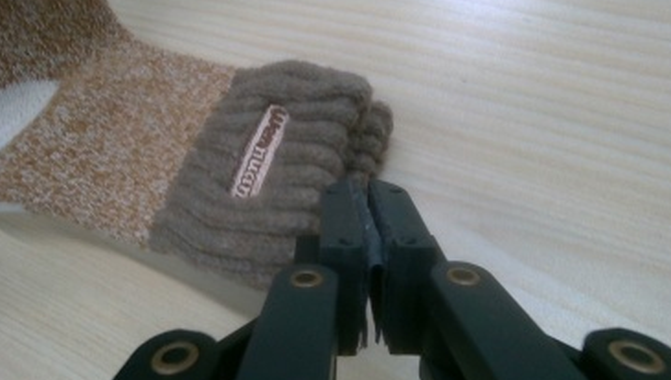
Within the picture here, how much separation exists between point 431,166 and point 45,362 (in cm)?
18.0

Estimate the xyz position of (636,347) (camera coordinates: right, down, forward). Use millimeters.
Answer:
(41, 22, 56)

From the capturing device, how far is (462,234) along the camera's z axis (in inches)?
6.33

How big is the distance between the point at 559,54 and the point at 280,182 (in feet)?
0.473

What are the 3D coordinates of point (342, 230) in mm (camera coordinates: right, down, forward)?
(1, 8, 81)

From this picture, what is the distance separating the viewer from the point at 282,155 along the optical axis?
0.475ft

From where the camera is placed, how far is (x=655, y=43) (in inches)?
7.12

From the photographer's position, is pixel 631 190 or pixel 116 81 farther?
pixel 116 81

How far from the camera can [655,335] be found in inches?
5.46

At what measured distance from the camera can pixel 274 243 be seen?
5.23 inches

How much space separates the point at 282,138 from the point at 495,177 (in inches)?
3.53

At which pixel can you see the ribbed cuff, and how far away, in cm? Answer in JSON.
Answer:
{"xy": [284, 149], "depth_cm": 14.5}

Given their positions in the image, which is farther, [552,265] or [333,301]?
[552,265]

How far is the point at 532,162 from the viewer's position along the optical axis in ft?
0.552

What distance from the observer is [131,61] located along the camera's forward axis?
0.620 ft

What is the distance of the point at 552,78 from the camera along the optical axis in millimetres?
182

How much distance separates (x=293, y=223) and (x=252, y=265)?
20 mm

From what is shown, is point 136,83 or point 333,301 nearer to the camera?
point 333,301
